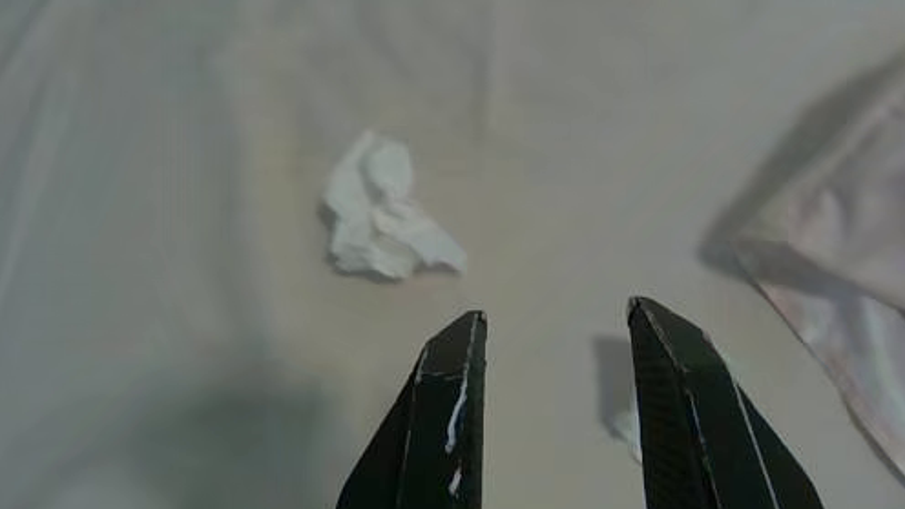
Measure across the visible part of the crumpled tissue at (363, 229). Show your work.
True span ≈ 4.4 cm
Edges: (327, 250), (414, 202)
Apparent span = √((414 − 327)² + (250 − 202)²) = 99 px
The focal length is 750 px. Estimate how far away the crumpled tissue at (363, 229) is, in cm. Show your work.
Depth = focal length × true span / apparent span = 750 × 4.4 / 99 = 33.3 cm
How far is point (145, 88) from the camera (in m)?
0.397
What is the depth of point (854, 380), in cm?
28.4
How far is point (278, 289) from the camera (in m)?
0.330
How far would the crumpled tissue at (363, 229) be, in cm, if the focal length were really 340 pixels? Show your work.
Depth = focal length × true span / apparent span = 340 × 4.4 / 99 = 15.1 cm
